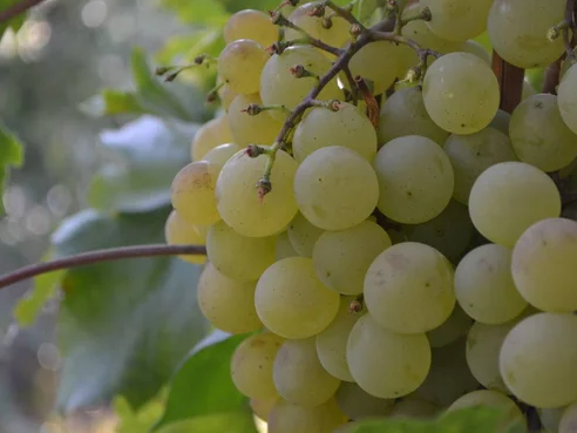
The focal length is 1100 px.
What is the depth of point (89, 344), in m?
0.34
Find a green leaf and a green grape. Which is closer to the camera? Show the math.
Green leaf: at (121, 312), depth ≈ 35.0 cm
Green grape: at (551, 359), depth ≈ 19.4 cm
Comparison: 19.4 < 35.0
Closer: green grape
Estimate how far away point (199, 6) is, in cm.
43.0
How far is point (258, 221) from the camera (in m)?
0.22
